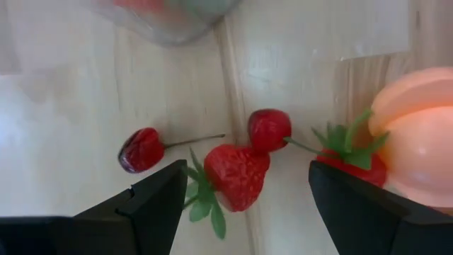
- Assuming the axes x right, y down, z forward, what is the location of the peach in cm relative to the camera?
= (7.9, 0.2, 9.4)
